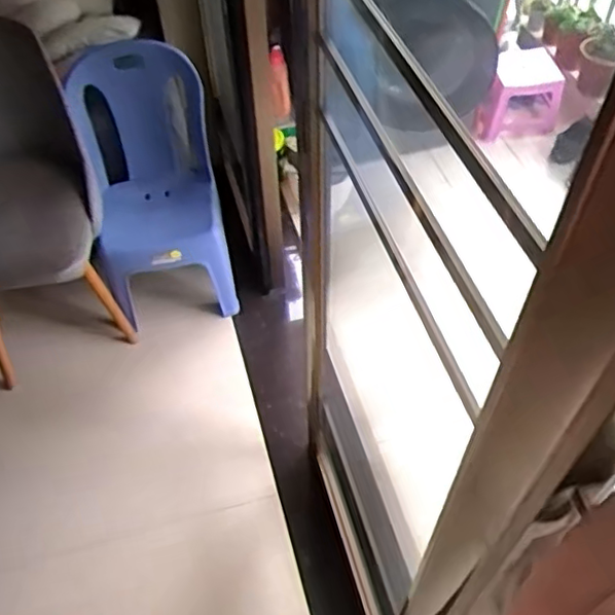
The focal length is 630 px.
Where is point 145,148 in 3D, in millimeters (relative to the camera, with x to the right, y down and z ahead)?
(-449, -441, 1749)

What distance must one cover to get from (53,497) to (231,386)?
0.523 m

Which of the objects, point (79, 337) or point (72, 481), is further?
point (79, 337)

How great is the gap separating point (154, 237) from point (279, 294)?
44.5 cm

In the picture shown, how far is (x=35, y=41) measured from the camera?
1.459 m

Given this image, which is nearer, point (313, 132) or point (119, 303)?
point (313, 132)

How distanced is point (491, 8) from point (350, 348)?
3.852ft

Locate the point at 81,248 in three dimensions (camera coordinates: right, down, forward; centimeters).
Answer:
(-53.4, -14.0, 149.2)

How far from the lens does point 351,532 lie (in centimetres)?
142.9

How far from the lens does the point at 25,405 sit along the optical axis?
172.7 centimetres

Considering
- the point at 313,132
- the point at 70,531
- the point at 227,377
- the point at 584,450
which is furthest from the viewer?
the point at 227,377

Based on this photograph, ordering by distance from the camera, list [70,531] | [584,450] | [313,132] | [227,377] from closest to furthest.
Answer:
1. [584,450]
2. [313,132]
3. [70,531]
4. [227,377]

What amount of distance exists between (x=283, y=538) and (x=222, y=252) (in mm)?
782

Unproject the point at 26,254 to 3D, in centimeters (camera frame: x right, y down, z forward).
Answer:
(-65.7, -12.4, 147.3)

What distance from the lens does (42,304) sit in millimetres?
1886

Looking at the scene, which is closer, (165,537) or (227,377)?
(165,537)

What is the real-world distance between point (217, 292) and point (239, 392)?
30.6 cm

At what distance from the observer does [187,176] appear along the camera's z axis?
5.827ft

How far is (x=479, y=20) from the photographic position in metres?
2.032

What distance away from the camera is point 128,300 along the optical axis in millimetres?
1783

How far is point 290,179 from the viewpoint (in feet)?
6.984

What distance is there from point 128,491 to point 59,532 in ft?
0.593

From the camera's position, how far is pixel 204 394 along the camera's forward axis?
5.717ft
